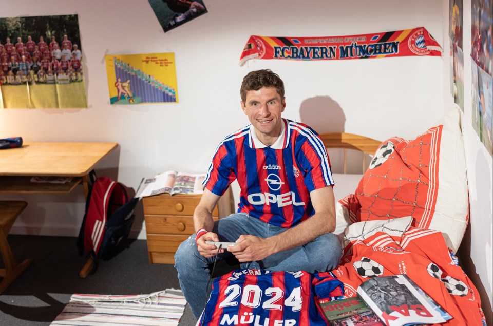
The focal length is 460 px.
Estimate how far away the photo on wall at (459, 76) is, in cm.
217.6
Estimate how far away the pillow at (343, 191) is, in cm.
276.4
